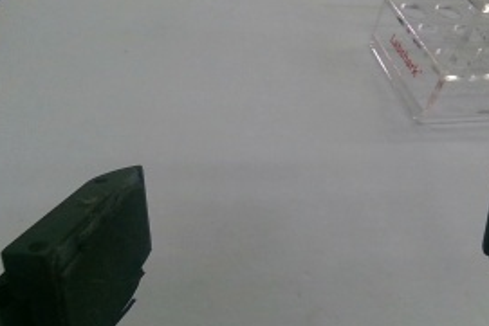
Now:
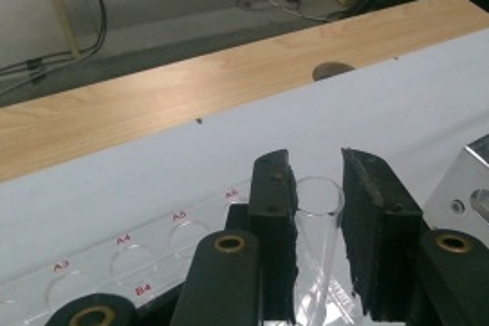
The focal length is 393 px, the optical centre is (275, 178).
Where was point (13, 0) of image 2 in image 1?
out of view
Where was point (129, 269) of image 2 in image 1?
out of view
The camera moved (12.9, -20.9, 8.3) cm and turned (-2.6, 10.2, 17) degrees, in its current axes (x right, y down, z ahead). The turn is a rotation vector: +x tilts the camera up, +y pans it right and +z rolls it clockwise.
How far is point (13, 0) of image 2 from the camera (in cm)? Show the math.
Same point in image 1: out of view, so can't triangulate
Estimated depth ≈ 166.4 cm
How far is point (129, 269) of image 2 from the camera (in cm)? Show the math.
Same point in image 1: out of view, so can't triangulate
Estimated depth ≈ 15.2 cm
